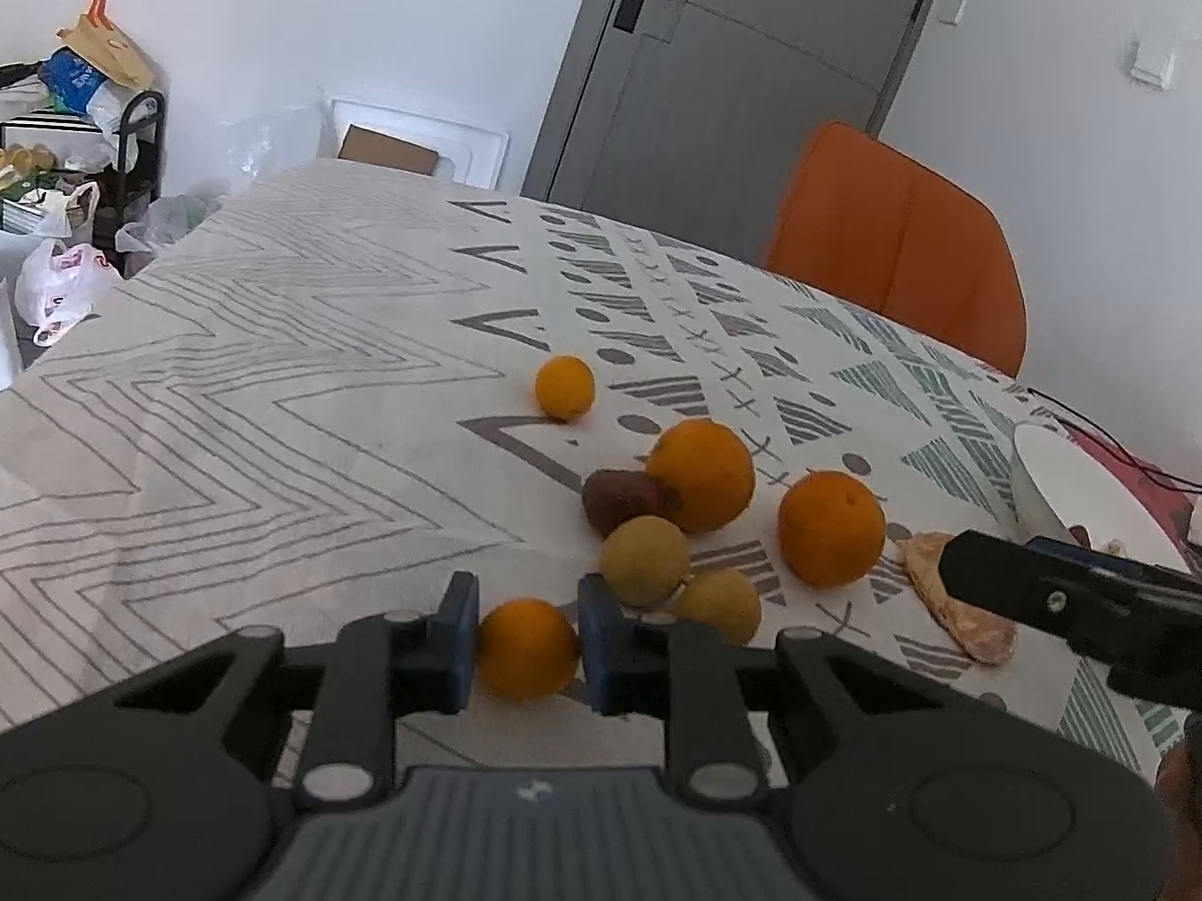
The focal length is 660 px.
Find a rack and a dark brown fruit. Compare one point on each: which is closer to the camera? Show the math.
Rack: pixel (32, 132), depth ≈ 123.8 cm
Dark brown fruit: pixel (620, 500), depth ≈ 20.5 cm
Depths: 20.5 < 123.8
Answer: dark brown fruit
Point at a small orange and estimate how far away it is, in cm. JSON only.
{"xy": [527, 648], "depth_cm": 13.0}
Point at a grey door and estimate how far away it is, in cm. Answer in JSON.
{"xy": [761, 17], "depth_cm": 136.8}
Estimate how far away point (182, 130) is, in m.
1.456
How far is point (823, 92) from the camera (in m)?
1.486
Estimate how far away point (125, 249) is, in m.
1.321
